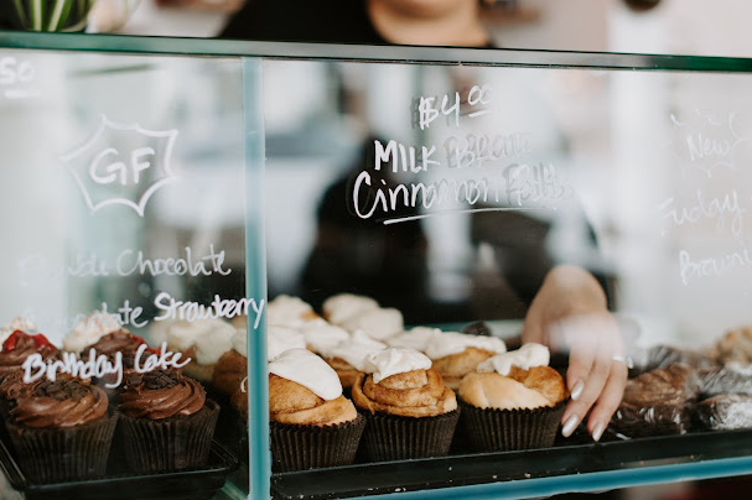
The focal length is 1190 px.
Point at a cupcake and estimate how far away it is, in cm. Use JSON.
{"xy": [307, 413], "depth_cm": 88.2}
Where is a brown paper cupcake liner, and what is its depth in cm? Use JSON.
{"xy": [63, 449], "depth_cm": 82.1}
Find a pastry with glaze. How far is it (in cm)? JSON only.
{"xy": [404, 406], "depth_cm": 90.5}
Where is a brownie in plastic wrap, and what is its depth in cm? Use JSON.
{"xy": [658, 402], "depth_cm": 94.3}
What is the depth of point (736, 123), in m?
0.963
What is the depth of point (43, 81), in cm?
80.4
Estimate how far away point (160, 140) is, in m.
0.825
